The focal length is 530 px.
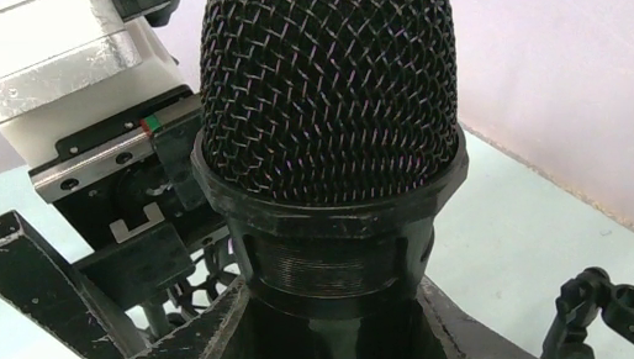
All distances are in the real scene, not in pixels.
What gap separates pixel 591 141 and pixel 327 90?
633 millimetres

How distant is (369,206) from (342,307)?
2.5 cm

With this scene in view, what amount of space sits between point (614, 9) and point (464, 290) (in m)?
0.330

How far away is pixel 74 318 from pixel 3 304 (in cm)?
42.2

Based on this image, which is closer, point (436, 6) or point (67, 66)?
point (436, 6)

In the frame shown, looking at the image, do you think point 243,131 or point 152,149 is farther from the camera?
point 152,149

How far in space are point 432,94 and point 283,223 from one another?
0.033 meters

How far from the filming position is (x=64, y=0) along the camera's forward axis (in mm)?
144

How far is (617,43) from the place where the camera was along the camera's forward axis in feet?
1.833

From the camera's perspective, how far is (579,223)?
601 mm

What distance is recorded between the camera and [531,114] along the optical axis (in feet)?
2.234

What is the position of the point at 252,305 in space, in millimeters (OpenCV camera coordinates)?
(-14, 27, 112)

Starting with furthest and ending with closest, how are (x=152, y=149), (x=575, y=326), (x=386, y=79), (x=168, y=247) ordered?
(x=575, y=326) > (x=168, y=247) > (x=152, y=149) > (x=386, y=79)

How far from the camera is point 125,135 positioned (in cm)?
18.7

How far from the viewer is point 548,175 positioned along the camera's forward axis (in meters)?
0.692

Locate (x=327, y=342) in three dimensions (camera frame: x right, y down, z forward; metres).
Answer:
(0.002, 0.033, 0.106)

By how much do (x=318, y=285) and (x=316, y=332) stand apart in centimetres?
1.3

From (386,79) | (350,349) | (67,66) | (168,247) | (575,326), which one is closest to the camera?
(386,79)

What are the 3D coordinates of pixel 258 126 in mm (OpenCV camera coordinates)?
(-9, -8, 87)

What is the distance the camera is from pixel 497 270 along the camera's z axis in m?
0.549

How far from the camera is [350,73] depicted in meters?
0.082

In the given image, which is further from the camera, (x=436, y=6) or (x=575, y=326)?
(x=575, y=326)

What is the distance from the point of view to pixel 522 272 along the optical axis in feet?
1.790
